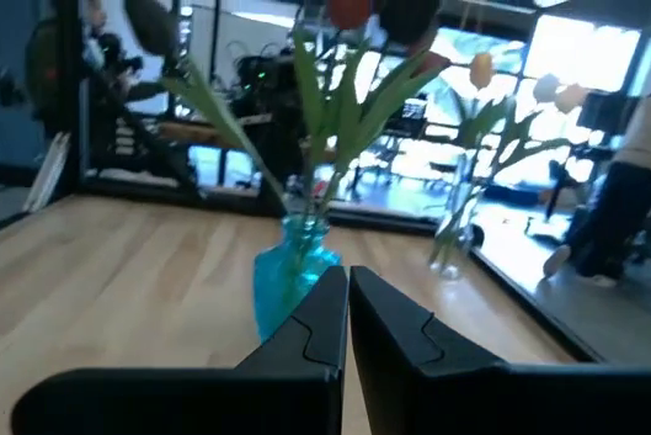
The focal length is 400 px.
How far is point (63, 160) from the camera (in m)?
0.665
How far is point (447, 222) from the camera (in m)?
0.630
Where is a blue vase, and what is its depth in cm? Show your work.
Position in the image: (291, 265)
Endpoints: (253, 302), (327, 224)
Apparent size = √((327 − 253)² + (302 − 224)²) = 108 px
Actual size ≈ 10.0 cm
Distance = focal length × actual size / apparent size = 400 × 10.0 / 108 = 37.0 cm
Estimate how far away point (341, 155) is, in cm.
30.7
